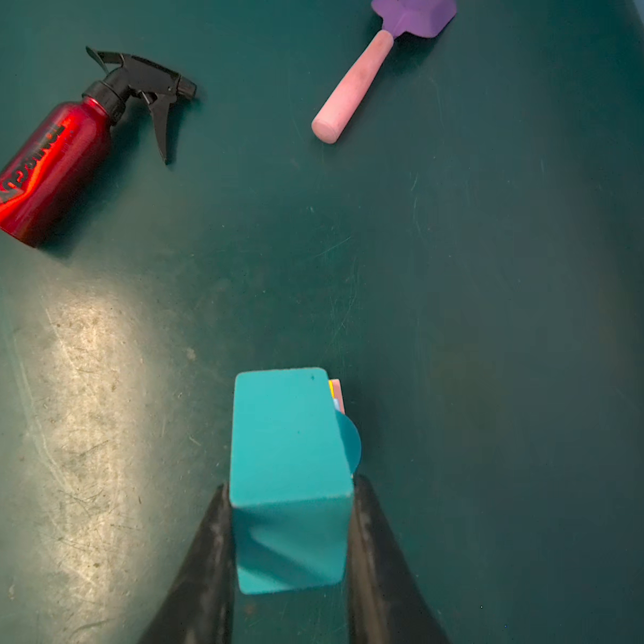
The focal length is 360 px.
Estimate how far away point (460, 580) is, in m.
0.247
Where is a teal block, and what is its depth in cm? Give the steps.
Pixel: (292, 488)
Edge pixels: (230, 484), (351, 476)
Size in the image = sqrt((351 - 230)^2 + (484 - 476)^2) = 121 px
Real size: about 2.8 cm
Distance = focal length * real size / size in the image = 360 * 2.8 / 121 = 8.3 cm
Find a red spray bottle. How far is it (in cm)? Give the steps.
Pixel: (38, 184)
Edge pixels: (28, 244), (156, 64)
Size in the image = sqrt((156 - 28)^2 + (244 - 64)^2) = 221 px
Real size: about 17.6 cm
Distance = focal length * real size / size in the image = 360 * 17.6 / 221 = 28.7 cm
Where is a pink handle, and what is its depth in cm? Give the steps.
Pixel: (335, 115)
Edge pixels: (319, 138), (386, 31)
Size in the image = sqrt((386 - 319)^2 + (138 - 31)^2) = 126 px
Real size: about 10.6 cm
Distance = focal length * real size / size in the image = 360 * 10.6 / 126 = 30.3 cm
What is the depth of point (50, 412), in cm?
27.3
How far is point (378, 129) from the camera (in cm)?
32.6
